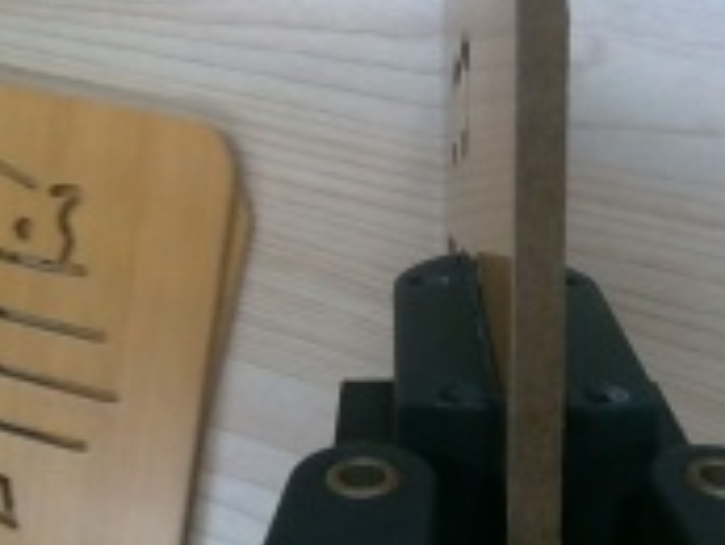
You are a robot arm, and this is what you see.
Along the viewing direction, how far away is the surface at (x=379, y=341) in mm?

223

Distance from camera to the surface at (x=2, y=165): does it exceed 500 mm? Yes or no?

No.

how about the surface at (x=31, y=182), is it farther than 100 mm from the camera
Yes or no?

Yes.

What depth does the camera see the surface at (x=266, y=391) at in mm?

232

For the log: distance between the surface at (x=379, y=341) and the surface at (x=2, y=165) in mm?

106

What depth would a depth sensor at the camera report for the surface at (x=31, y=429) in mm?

244

